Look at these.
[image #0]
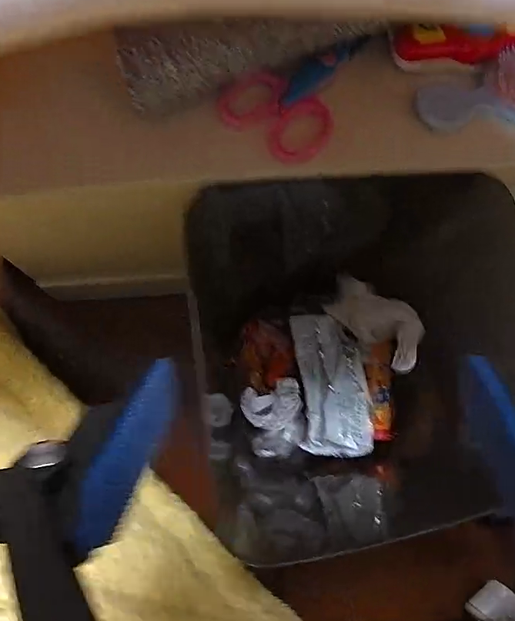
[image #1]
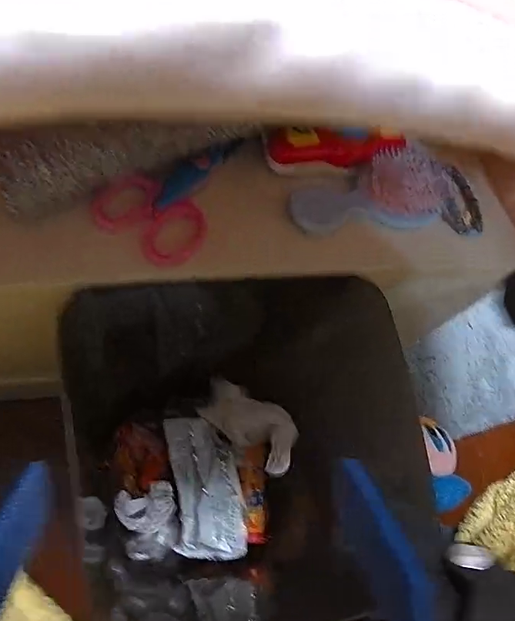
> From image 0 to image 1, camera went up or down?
up
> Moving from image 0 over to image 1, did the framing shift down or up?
up
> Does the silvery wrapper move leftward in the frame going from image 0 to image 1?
yes
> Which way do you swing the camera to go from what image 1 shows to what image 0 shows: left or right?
left
